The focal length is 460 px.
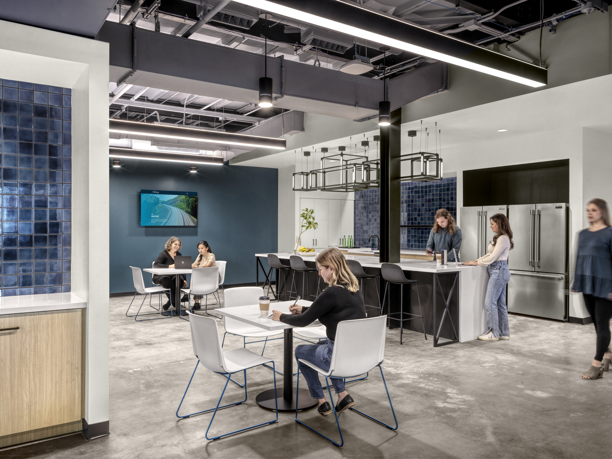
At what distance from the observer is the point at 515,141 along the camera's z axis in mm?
7672

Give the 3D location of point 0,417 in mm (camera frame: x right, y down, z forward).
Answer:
(-1890, 1166, 2828)

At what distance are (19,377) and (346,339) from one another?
208 centimetres

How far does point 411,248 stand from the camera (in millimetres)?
9922

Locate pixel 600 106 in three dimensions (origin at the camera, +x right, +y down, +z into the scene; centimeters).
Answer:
(362, -151, 562)

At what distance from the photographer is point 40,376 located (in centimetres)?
296

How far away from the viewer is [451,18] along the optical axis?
15.4 ft

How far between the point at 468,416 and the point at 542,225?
177 inches

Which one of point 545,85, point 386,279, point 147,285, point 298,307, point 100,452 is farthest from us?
point 147,285

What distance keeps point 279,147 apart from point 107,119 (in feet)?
16.0

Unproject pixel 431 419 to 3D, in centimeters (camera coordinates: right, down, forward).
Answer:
(90, 137, 328)

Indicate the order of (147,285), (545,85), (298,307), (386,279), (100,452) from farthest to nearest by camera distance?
1. (147,285)
2. (386,279)
3. (545,85)
4. (298,307)
5. (100,452)

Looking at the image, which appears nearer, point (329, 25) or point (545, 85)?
point (329, 25)

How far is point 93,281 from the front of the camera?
310 centimetres

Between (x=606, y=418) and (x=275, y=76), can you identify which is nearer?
(x=606, y=418)

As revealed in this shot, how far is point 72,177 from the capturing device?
3449mm

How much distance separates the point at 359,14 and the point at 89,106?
1904mm

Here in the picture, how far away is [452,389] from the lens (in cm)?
389

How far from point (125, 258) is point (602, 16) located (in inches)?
351

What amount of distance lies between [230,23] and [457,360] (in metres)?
4.25

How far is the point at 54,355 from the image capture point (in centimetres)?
301

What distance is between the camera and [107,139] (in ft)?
10.4

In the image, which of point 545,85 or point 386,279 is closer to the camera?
point 545,85
